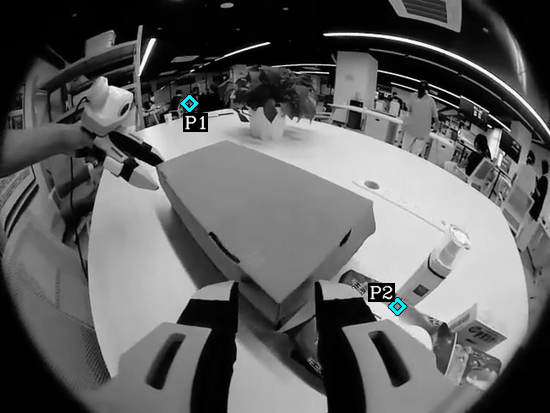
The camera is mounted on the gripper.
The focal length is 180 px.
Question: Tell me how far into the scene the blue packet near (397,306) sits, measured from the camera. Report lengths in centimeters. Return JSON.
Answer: {"result_cm": 13.2}

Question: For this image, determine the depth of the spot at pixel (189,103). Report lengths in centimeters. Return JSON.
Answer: {"result_cm": 461.1}

